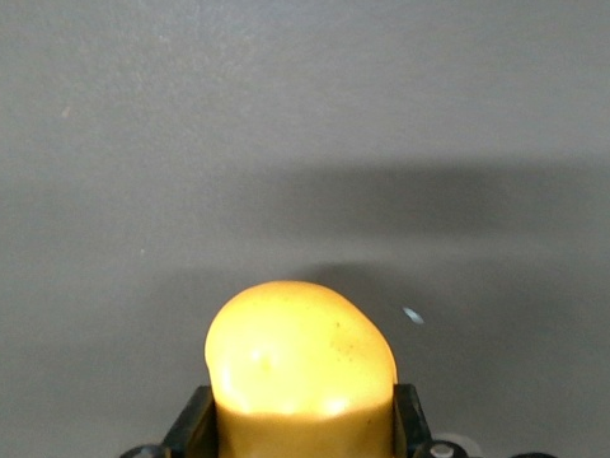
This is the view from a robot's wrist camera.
nearer the camera? the spot at pixel (557, 447) or the spot at pixel (320, 83)
[a] the spot at pixel (557, 447) [b] the spot at pixel (320, 83)
b
Camera-to-spot at pixel (337, 127) range?
[a] 19.7 cm [b] 11.6 cm [c] 6.8 cm
a
Straight-line distance, the spot at pixel (328, 322) to the spot at pixel (56, 337)?
[a] 7.3 cm [b] 14.8 cm
b
Check: the spot at pixel (328, 322) nearer than 10 cm to camera?
[a] Yes [b] No
b
